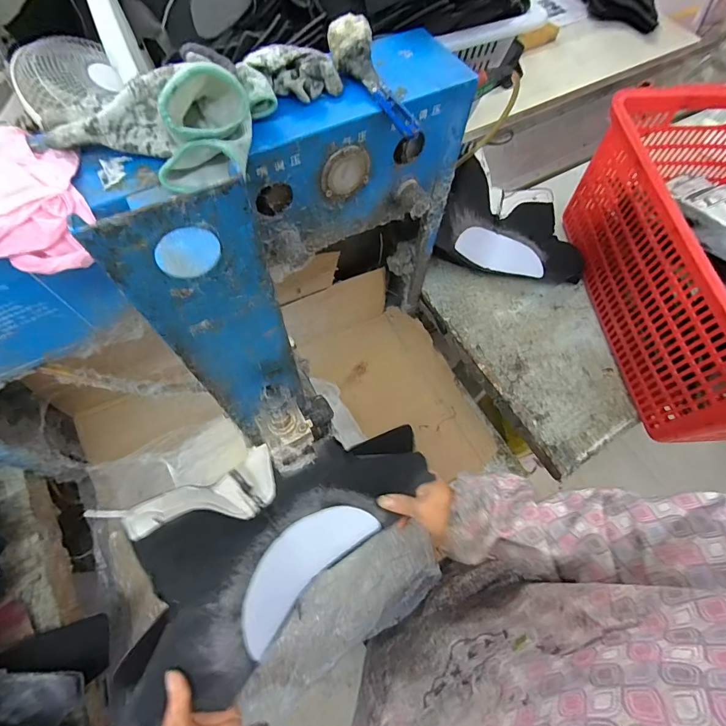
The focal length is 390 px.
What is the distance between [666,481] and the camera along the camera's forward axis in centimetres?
133.8

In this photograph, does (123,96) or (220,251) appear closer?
(220,251)

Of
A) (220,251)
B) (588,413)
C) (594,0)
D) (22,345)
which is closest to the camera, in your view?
(220,251)

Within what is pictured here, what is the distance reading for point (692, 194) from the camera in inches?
29.02

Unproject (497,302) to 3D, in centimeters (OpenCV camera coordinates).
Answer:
(25.6, -11.5, 73.9)

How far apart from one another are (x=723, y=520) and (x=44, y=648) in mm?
667

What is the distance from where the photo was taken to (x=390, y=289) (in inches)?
30.34

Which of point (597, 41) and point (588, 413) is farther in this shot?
point (597, 41)

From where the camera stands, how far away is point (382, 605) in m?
0.583

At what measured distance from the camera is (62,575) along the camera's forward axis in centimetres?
51.7

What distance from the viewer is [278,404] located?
0.836 ft

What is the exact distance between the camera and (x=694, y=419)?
55.2 centimetres

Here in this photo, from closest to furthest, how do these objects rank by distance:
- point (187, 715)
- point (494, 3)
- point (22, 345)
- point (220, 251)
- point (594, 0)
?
1. point (220, 251)
2. point (187, 715)
3. point (22, 345)
4. point (494, 3)
5. point (594, 0)

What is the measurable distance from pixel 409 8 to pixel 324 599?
2.535ft

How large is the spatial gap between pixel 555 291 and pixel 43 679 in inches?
36.17

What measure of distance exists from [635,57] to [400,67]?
1206 millimetres

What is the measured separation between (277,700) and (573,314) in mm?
774

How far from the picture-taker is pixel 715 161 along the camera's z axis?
75.6 cm

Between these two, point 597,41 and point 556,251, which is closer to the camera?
point 556,251

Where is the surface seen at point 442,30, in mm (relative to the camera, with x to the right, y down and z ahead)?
(99, -415, 487)

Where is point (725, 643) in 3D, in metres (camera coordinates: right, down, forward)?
(0.177, 0.137, 0.191)

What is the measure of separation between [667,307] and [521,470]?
33.6 centimetres

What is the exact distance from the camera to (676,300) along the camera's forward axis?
54.4cm
